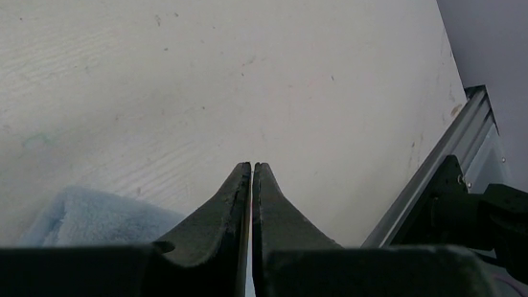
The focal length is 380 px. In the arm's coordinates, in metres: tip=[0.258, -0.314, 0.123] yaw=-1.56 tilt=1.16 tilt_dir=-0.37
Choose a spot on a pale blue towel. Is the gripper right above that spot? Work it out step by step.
Pale blue towel: at (86, 217)
Spot straight below the gripper: (141, 169)
Error right in the image ≈ -0.031 m
Error up in the image ≈ -0.027 m
Image right, in the arm's axes = (cos(yaw), sin(yaw)) = (cos(-1.56), sin(-1.56)) = (0.011, -1.000)
Image up, in the arm's axes = (-sin(yaw), cos(yaw)) = (1.000, 0.011)
Move = error right × image right + error up × image up = -0.031 × (0.011, -1.000) + (-0.027) × (1.000, 0.011) = (-0.027, 0.031) m
New position = tip + move = (0.258, -0.314) + (-0.027, 0.031) = (0.231, -0.283) m
Distance to move = √((-0.027)² + 0.031²) = 0.041 m
Lined up (within 0.02 m)? 0.041 ≥ 0.02, so no
